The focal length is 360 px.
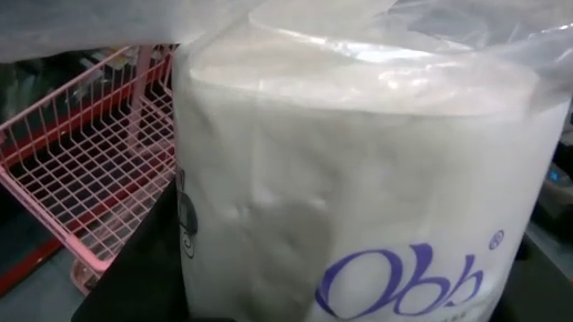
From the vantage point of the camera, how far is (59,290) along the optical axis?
1040 millimetres

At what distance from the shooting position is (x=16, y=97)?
0.792 meters

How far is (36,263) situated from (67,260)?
7.6cm

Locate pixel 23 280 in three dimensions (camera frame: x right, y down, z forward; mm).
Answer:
(-740, 337, 1025)

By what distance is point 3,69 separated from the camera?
0.803 m

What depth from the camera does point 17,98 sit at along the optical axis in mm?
791

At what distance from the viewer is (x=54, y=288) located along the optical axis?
1.041 m

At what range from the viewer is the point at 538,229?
4.218 ft

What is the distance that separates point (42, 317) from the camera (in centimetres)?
100.0

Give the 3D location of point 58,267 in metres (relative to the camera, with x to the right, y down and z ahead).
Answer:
(-0.667, 0.311, 1.064)

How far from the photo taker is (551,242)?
1.274 meters

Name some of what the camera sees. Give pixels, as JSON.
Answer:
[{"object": "cart", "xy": [68, 150]}]
